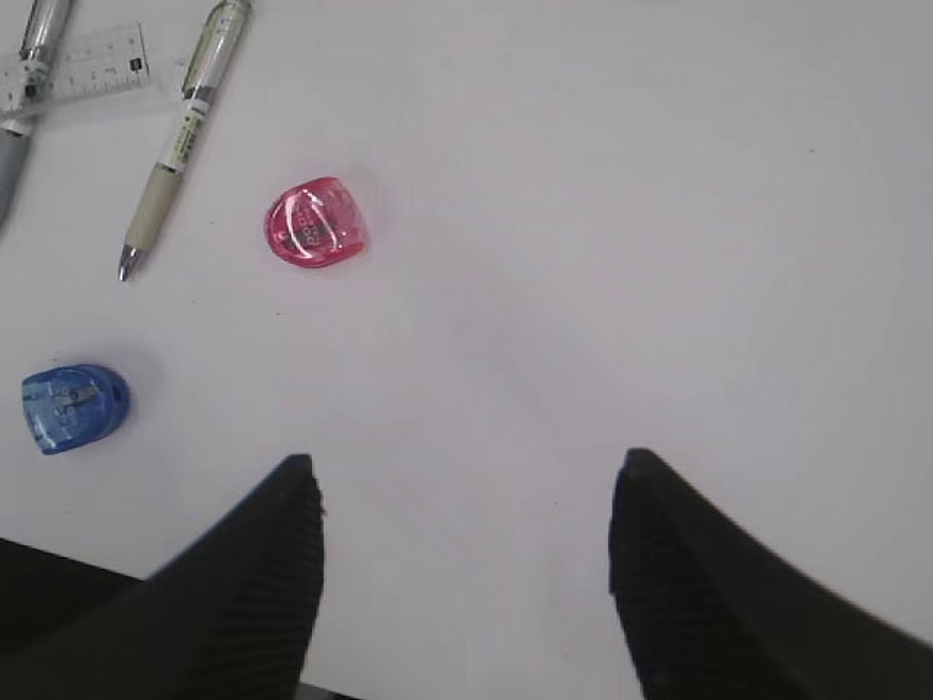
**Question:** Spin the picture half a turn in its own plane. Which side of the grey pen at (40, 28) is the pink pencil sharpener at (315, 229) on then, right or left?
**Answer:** Left

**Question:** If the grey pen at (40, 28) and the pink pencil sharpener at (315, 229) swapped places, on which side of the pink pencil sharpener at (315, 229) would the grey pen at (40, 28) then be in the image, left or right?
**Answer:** Right

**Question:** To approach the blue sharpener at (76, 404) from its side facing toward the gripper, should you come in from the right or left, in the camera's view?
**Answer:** Right

